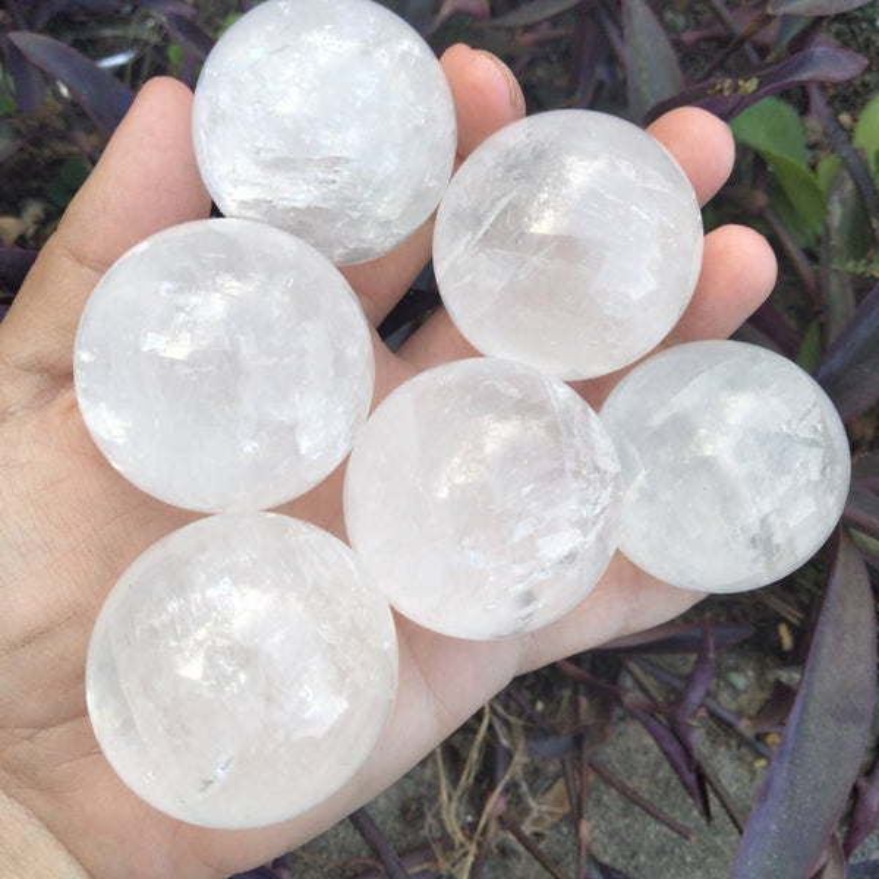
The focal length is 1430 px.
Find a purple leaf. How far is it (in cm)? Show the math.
Pixel: (768, 81)
Edges: (648, 113), (862, 57)
Apparent span = √((862 - 648)² + (113 - 57)²) = 221 px
Real span ≈ 4.7 cm
Distance = focal length × real span / apparent span = 1430 × 4.7 / 221 = 30.4 cm
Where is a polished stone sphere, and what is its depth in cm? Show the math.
Pixel: (240, 671)
Edges: (144, 797), (340, 542)
Apparent span = √((340 - 144)² + (797 - 542)²) = 322 px
Real span ≈ 5.6 cm
Distance = focal length × real span / apparent span = 1430 × 5.6 / 322 = 24.9 cm
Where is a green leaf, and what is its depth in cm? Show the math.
Pixel: (785, 163)
Edges: (758, 101), (813, 239)
Apparent span = √((813 - 758)² + (239 - 101)²) = 149 px
Real span ≈ 3.4 cm
Distance = focal length × real span / apparent span = 1430 × 3.4 / 149 = 32.6 cm
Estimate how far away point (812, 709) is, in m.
0.279
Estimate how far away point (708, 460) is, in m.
0.269
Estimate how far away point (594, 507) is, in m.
0.258
